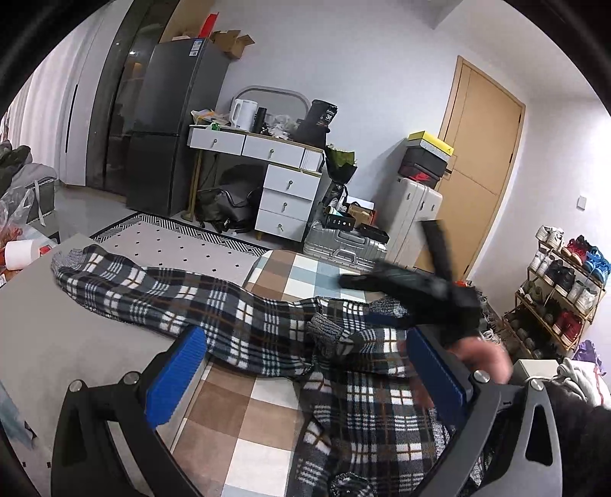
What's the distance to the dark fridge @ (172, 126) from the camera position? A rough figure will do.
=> 115 centimeters
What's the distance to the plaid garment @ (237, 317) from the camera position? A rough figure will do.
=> 30 centimeters
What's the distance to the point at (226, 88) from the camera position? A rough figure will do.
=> 144 centimeters
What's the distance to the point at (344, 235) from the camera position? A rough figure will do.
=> 127 centimeters
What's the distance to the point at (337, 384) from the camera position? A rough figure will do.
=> 28 centimeters
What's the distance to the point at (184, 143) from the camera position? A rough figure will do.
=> 127 centimeters
